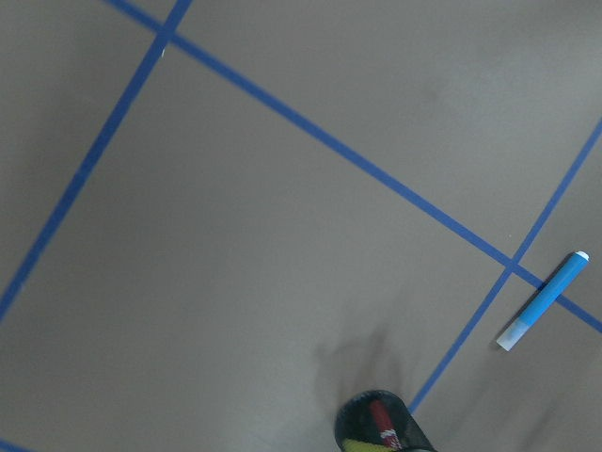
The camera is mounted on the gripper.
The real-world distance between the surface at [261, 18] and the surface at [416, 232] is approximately 24.0 cm.
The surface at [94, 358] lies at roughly 39.5 cm from the camera.
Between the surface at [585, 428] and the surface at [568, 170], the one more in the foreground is the surface at [568, 170].
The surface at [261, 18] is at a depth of 36.5 cm.
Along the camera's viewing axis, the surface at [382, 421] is 42.6 cm out.
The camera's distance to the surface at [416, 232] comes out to 43.0 cm.
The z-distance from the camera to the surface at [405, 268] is 43.7 cm.
